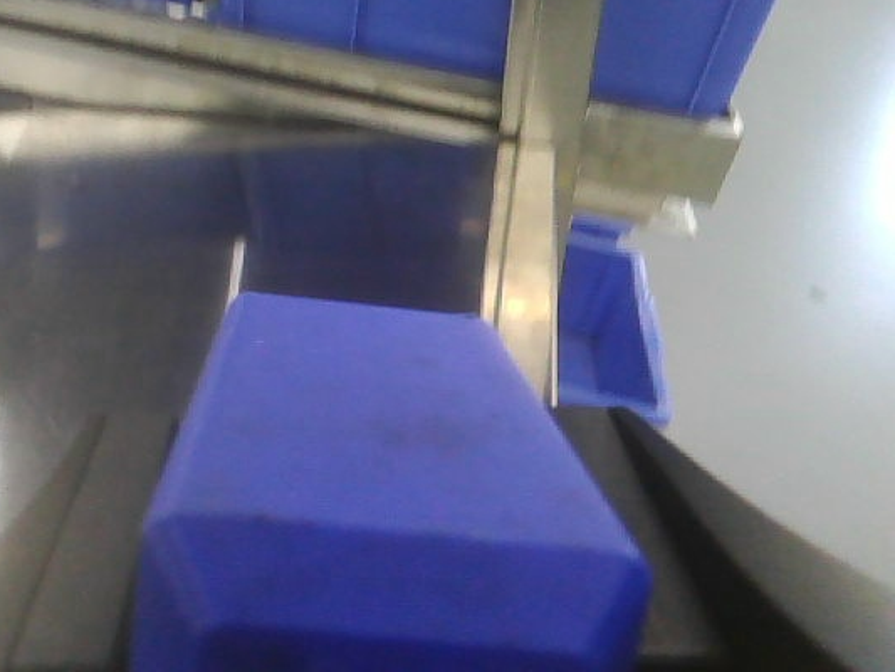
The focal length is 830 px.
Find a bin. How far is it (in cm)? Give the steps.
Position in the image: (375, 503)
Edges: (160, 483), (591, 483)
Size in pixels = 591 - 160 = 431 px
Actual size ≈ 4.0 cm
Depth = focal length · actual size / size in pixels = 830 · 4.0 / 431 = 7.7 cm
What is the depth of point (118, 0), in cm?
74.0
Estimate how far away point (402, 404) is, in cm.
9.4
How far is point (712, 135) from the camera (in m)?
0.663
